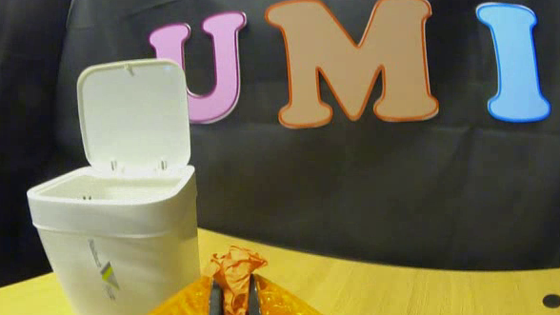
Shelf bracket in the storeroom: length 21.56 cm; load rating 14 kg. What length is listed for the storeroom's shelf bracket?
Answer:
21.56 cm
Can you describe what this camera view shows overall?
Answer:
A small white bin with its lid open stands on a light wooden surface at the left. Behind it, a dark backdrop carries big colorful letters: a purple U, a brown M and a blue I. At the bottom, the gripper's fingers and a crumpled orange item are in view.
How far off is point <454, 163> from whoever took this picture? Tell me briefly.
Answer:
Close to 56 centimetres.
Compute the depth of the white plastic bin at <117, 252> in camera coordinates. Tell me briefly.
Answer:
I'd say 27 centimetres.
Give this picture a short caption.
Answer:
Open white bin in front of colorful letters
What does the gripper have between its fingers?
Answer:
A crumpled orange piece, like paper or a wrapper
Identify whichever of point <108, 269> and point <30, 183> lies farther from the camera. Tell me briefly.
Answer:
Point <30, 183>, by depth.
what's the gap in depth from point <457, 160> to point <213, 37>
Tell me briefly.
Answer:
Looks like 14 centimetres.
